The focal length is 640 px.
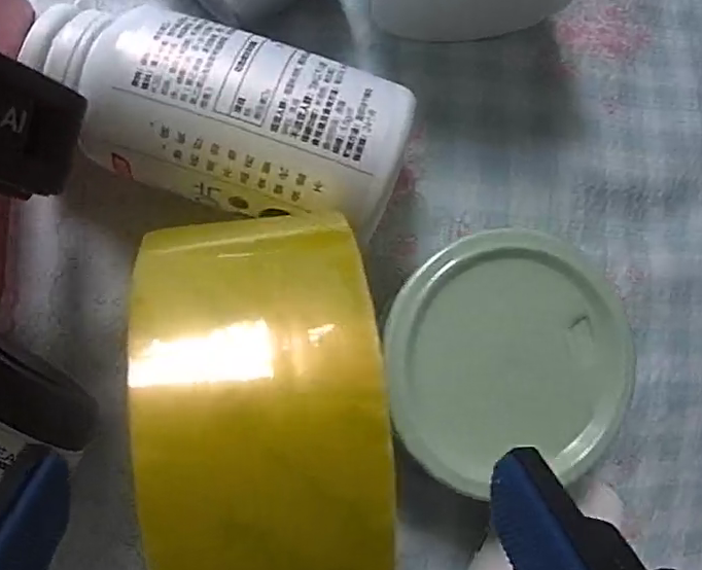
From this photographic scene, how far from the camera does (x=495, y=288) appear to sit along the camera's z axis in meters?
0.155

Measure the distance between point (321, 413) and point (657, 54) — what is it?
19.9cm

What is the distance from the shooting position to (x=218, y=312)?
0.105 meters

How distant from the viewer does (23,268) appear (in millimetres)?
178

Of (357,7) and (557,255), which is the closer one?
(557,255)

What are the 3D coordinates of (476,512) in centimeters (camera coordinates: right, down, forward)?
(4.0, 7.0, 18.4)

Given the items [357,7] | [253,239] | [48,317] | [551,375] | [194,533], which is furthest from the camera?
[357,7]

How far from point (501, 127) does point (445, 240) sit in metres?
0.044

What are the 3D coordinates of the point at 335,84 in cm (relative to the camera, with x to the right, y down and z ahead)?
(-0.3, -5.0, 15.2)

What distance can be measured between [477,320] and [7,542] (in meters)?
0.115

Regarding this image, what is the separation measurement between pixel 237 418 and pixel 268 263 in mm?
29

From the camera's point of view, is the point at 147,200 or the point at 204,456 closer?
the point at 204,456

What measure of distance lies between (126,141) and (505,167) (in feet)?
0.385

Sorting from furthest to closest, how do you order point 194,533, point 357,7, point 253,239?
point 357,7, point 253,239, point 194,533

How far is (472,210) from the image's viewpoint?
0.196 metres

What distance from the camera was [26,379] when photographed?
0.139 m

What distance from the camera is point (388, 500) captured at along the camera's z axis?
0.099m

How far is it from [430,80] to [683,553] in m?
0.188

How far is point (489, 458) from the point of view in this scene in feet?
0.490

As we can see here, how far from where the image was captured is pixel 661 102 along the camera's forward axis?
208 mm

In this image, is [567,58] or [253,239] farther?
[567,58]

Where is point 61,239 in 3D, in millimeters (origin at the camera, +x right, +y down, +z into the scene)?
(-89, -14, 180)

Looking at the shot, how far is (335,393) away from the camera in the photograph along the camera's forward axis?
9.9cm
